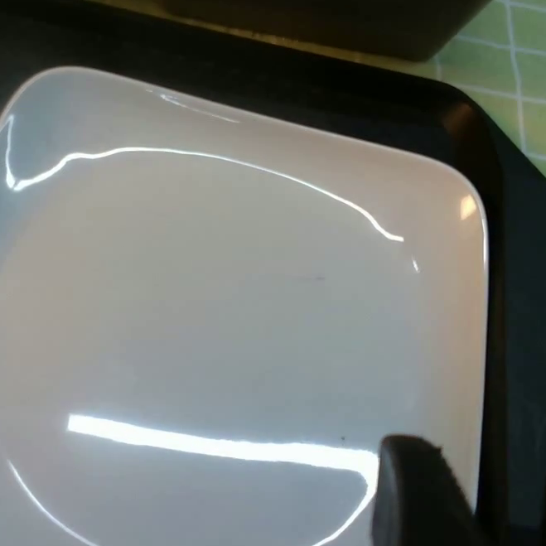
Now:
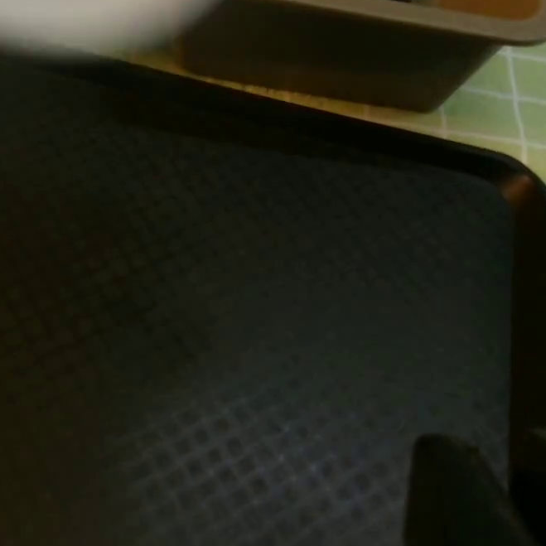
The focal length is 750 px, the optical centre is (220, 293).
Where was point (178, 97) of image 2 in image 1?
[158, 41]
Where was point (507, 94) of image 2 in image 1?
[504, 45]
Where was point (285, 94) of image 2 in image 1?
[272, 40]
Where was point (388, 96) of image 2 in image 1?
[381, 43]
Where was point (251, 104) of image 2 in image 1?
[236, 50]
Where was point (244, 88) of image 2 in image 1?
[228, 33]
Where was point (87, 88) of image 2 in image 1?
[61, 29]
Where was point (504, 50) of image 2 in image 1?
out of view
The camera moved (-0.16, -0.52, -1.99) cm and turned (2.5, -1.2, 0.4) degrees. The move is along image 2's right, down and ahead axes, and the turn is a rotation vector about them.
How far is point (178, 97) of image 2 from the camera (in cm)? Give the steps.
Same point in image 1: (158, 41)
Lens distortion: small
Without the rotation = (158, 41) rotated by (-2.5, 1.2, -0.4) degrees = (173, 78)
Parallax in y = 78 - 97 = -19 px
Pixels from centre = 78 - 293 = -215 px
Depth = (focal length * move down - pixels from centre * move ahead) / parallax = (750 * (-0.52) - (-215) * (-1.99)) / (-19) = (-390 - 427.85) / (-19) = -817.85 / (-19) = 43.0 cm
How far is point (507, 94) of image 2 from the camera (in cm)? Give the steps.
Same point in image 1: (504, 45)
Lens distortion: small
Without the rotation = (504, 45) rotated by (-2.5, 1.2, -0.4) degrees = (517, 77)
Parallax in y = 77 - 94 = -17 px
Pixels from centre = 77 - 293 = -216 px
Depth = (focal length * move down - pixels from centre * move ahead) / parallax = (750 * (-0.52) - (-216) * (-1.99)) / (-17) = (-390 - 429.84) / (-17) = -819.84 / (-17) = 48.2 cm
